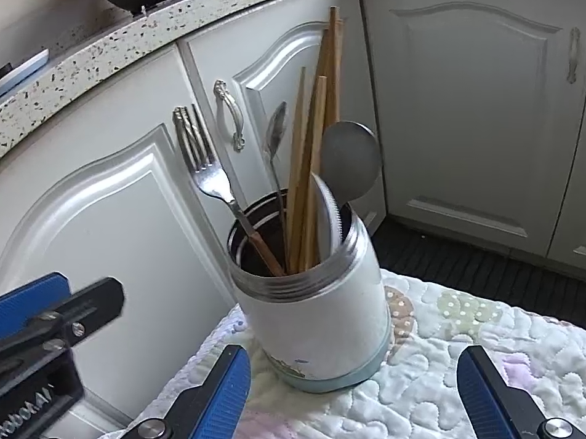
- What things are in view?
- A white jar of utensils and chopsticks on a quilted cloth, white cabinets, a speckled counter and parts of a gripper.
- In this image, which is closer: the speckled counter at 99,47 or the white holder jar at 321,318?
- The white holder jar
- Quick check: width of the object at 351,155 (inches)?
- 1.4 inches
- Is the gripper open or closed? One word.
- Open
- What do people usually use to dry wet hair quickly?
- A hair dryer
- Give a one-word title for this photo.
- Utensils
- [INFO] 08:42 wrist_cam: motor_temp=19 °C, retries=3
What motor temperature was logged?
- 19 °C
